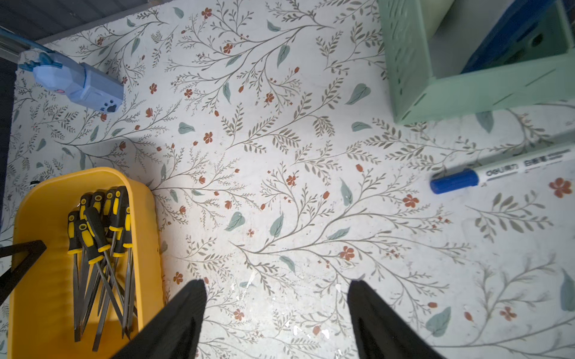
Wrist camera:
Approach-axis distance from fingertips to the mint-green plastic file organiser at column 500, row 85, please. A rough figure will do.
roughly 12 cm
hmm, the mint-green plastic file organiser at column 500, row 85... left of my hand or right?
right
